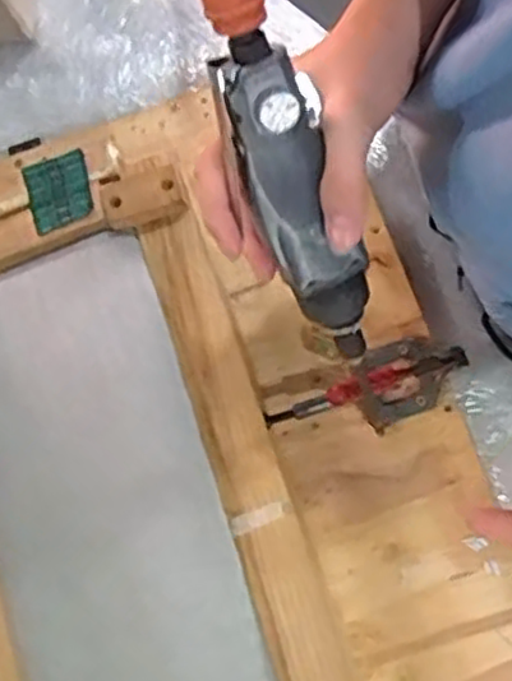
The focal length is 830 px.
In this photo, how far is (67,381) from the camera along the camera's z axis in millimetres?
627

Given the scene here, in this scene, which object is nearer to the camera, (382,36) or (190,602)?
(382,36)

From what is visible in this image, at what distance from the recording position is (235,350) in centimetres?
61.4

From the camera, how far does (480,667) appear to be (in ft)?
1.973

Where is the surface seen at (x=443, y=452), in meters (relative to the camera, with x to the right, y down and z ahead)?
(0.141, 0.081, 0.618)

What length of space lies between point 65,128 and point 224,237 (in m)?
0.337

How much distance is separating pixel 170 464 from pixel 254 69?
1.028 feet

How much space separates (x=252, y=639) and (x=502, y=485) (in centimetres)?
21.6

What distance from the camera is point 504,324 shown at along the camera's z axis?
0.584 m

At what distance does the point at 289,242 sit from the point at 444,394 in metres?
0.253

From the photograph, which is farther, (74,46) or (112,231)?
(74,46)

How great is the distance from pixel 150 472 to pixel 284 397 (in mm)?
112

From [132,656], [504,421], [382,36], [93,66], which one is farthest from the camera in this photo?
[93,66]

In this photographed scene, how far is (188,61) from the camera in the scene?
699 mm

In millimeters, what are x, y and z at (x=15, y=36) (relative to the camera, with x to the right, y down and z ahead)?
(-204, -262, 708)

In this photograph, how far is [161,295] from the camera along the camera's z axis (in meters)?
0.621

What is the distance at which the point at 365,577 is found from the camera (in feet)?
2.026

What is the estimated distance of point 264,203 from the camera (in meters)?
0.414

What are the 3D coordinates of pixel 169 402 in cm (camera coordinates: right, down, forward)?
(-5.9, 4.1, 60.7)

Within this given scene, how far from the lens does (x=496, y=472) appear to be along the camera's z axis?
64.2 cm

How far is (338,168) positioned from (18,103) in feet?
1.346

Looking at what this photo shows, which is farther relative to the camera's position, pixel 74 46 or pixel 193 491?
pixel 74 46

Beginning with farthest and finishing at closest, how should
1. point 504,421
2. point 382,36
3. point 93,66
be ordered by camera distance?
point 93,66 > point 504,421 > point 382,36
